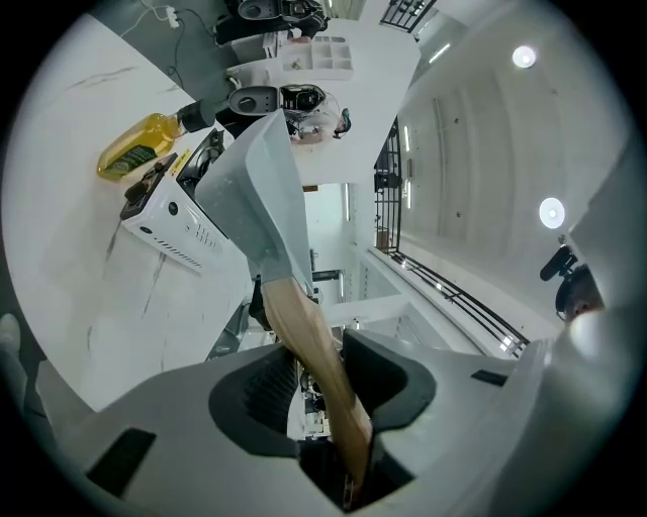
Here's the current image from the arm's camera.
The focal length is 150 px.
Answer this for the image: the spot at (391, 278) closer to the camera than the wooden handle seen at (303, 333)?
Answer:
no
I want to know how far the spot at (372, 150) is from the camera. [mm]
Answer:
Depth: 2151 mm.
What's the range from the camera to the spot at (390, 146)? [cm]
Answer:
Depth: 337.8 cm.
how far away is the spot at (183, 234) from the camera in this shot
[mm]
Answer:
Roughly 211 mm.
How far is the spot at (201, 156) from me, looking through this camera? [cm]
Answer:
About 24.0 cm from the camera.
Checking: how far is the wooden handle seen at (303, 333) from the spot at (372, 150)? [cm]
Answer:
It's about 286.8 cm.
